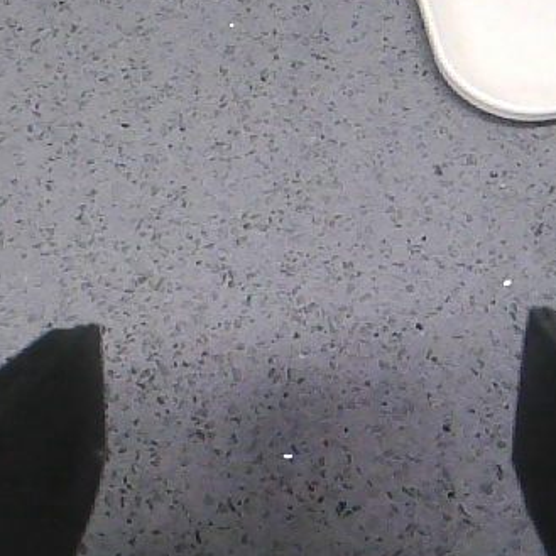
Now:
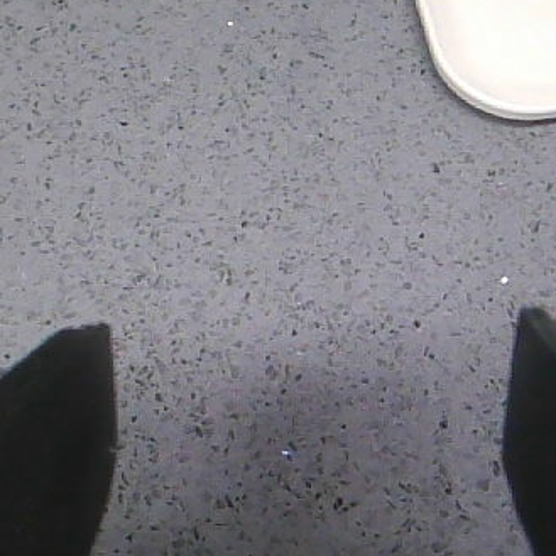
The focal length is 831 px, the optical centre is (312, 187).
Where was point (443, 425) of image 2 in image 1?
[446, 428]
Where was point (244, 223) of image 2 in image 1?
[246, 226]
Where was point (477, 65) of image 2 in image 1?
[479, 66]
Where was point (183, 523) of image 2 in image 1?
[185, 526]
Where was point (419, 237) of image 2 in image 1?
[422, 239]
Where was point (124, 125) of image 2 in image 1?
[125, 127]
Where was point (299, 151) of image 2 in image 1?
[301, 153]
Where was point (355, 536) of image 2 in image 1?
[358, 540]
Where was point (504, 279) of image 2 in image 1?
[507, 282]
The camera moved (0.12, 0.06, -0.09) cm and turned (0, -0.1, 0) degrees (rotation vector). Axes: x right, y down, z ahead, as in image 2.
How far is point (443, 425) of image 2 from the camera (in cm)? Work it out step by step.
In image 1: (446, 428)
Lens distortion: small
Corrected for the turn = (446, 428) rotated by (0, 0.1, 0) degrees = (447, 428)
Parallax in x = 447 - 443 = 4 px, too small to triangulate
Depth ≈ 26.0 cm
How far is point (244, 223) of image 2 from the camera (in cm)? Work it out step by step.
In image 1: (246, 226)
Lens distortion: small
Corrected for the turn = (246, 226) rotated by (0, 0.1, 0) degrees = (247, 226)
Parallax in x = 247 - 244 = 3 px, too small to triangulate
Depth ≈ 28.6 cm
